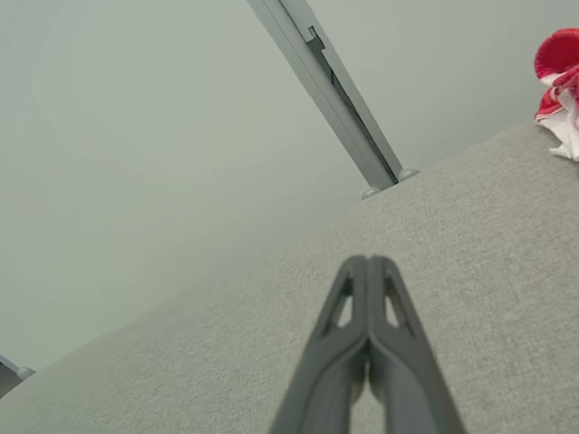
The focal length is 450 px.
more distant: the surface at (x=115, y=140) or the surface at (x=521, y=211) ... surface at (x=115, y=140)
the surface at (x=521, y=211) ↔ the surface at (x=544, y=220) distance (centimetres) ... 2.1
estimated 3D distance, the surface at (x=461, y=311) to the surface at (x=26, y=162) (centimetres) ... 82.4
